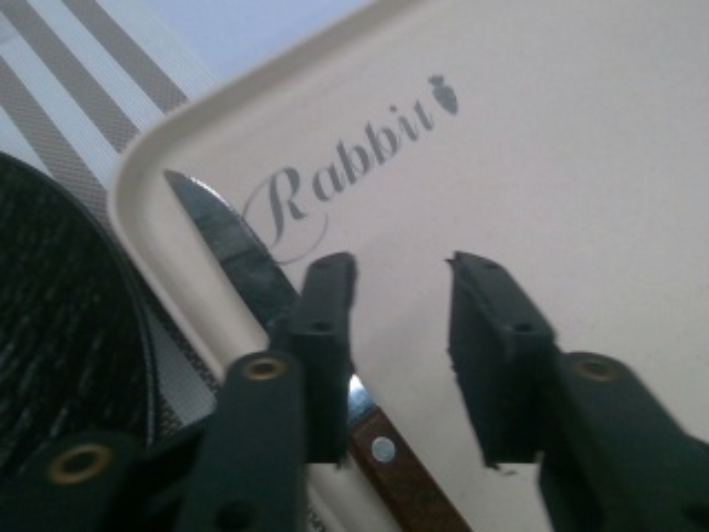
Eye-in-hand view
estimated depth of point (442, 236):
0.16 m
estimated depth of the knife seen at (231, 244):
0.15 m
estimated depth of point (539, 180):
0.17 m
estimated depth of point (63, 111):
0.18 m
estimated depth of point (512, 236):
0.16 m
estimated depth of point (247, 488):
0.05 m
